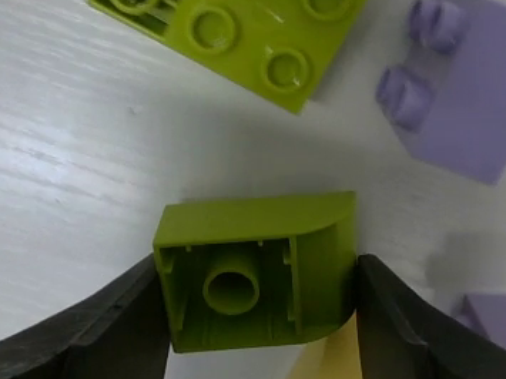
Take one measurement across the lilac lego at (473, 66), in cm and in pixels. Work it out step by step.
True size ≈ 3.1 cm
Edges: (432, 162), (501, 5)
Size in the image = √((501 - 432)² + (162 - 5)²) = 171 px
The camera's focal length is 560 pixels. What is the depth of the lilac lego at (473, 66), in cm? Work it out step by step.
Depth = focal length × true size / size in the image = 560 × 3.1 / 171 = 10.2 cm
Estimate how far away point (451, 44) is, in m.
0.10
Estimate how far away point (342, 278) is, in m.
0.13
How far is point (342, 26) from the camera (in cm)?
10.8
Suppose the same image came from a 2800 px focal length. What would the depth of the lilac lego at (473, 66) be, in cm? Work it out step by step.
Depth = focal length × true size / size in the image = 2800 × 3.1 / 171 = 50.8 cm
